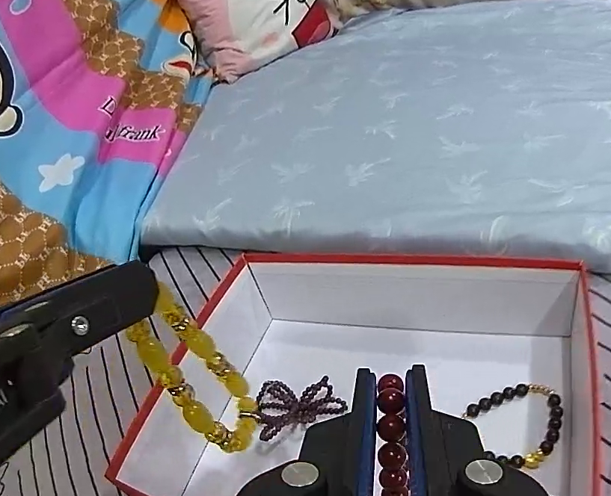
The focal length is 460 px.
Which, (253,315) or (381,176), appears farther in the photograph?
(381,176)

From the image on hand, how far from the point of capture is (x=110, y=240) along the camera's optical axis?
0.48 meters

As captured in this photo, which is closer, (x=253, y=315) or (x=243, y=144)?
(x=253, y=315)

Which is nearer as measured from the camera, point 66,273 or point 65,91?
point 66,273

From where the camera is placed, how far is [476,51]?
678 millimetres

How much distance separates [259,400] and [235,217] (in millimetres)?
192

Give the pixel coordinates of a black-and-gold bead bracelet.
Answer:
[529,422]

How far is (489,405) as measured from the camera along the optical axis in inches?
9.55

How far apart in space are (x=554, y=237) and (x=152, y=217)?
15.71 inches

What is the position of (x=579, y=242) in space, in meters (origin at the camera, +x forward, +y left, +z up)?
(0.288, -0.192, 0.006)

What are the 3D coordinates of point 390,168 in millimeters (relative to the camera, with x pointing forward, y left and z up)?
(433, -79, 76)

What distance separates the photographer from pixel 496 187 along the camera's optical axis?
36.3cm

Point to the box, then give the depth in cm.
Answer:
(464, 359), 27.9 cm

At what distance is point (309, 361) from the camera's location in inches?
12.57

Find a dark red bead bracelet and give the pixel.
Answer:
(392, 456)

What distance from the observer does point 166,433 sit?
0.829 ft

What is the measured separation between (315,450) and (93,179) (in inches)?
21.60

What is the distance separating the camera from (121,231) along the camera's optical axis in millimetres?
487

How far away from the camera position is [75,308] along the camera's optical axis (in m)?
0.12

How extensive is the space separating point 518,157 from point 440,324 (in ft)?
0.65
